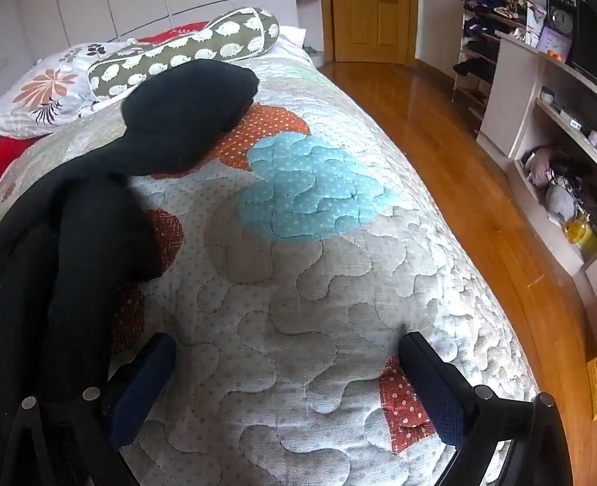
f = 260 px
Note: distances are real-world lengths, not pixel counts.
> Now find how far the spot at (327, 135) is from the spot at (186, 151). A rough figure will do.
10 centimetres
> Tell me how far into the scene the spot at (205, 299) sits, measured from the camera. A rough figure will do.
11 centimetres
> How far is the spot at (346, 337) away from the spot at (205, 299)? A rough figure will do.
6 centimetres
